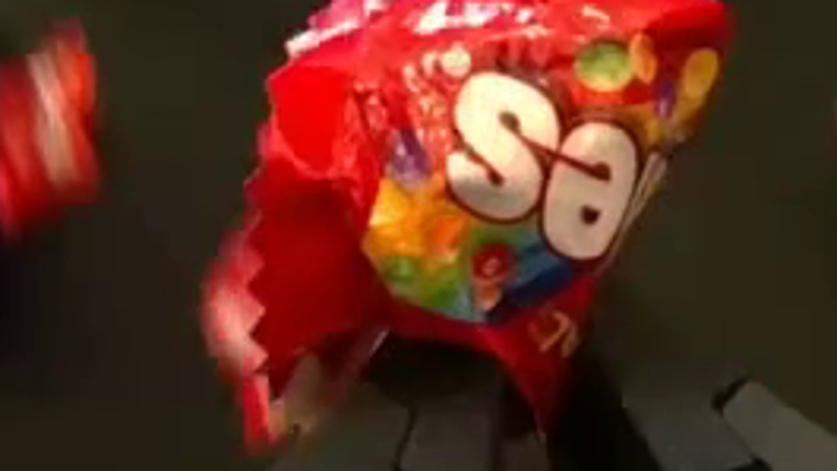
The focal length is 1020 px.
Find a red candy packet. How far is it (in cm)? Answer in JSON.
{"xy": [494, 83], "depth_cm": 8.3}
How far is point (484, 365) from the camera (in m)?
0.076
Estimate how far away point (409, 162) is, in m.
0.084
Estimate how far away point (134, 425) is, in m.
0.467
